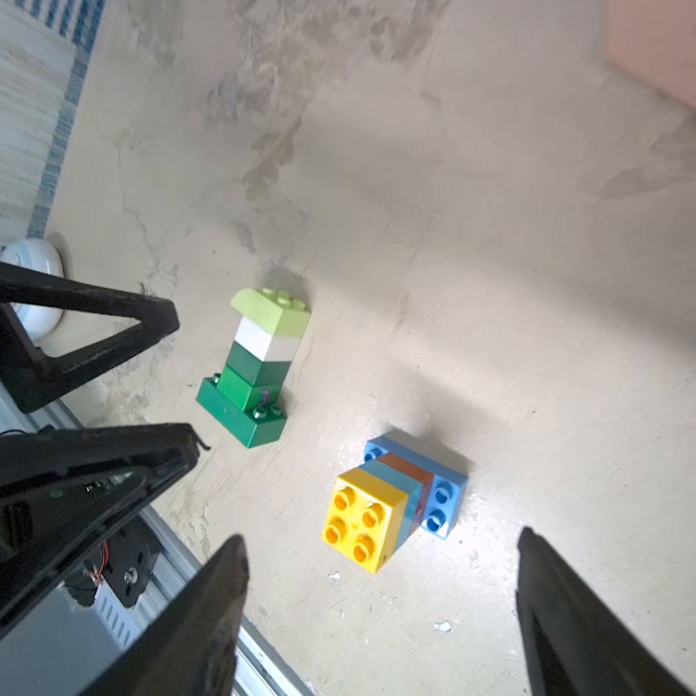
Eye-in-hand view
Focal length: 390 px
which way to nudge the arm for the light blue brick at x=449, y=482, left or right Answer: right
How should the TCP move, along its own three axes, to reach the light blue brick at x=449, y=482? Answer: right: 3.6 cm, down: 7.8 cm and forward: 10.6 cm
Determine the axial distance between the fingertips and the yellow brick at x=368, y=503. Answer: 7.0 cm
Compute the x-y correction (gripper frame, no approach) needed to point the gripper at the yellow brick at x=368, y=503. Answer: left: 0.8 cm and down: 5.5 cm
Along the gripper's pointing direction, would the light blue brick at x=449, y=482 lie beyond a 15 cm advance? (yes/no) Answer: no
